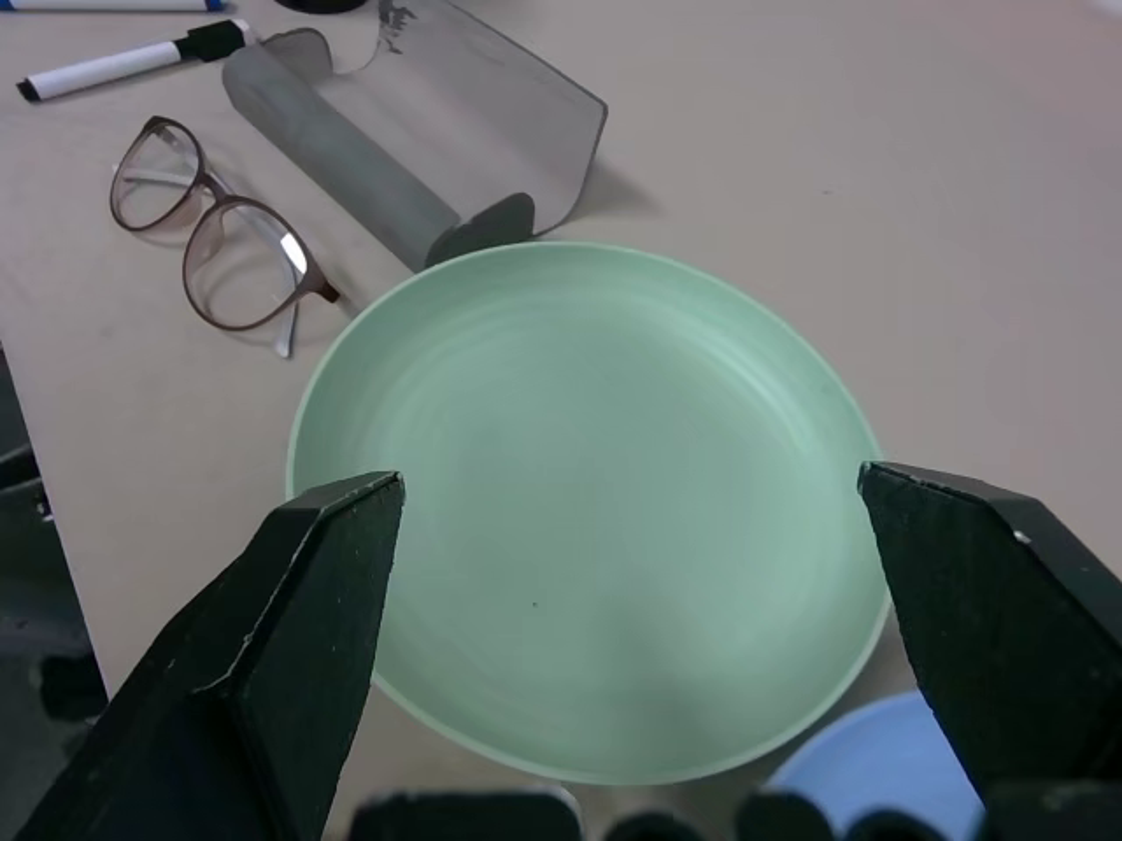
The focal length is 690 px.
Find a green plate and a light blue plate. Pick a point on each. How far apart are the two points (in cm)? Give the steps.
Green plate: at (637, 582), depth ≈ 21.0 cm
Light blue plate: at (866, 775), depth ≈ 18.1 cm
Offset across the image ≈ 7.3 cm
Depth offset = 21.0 − 18.1 = 2.9 cm
Distance = √(offset across the image² + depth offset²) = √(7.3² + 2.9²) = 7.9 cm
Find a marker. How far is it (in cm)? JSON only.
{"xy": [213, 42], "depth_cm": 33.5}
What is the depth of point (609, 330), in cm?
26.0
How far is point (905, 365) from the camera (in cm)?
28.2
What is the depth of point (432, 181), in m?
0.297
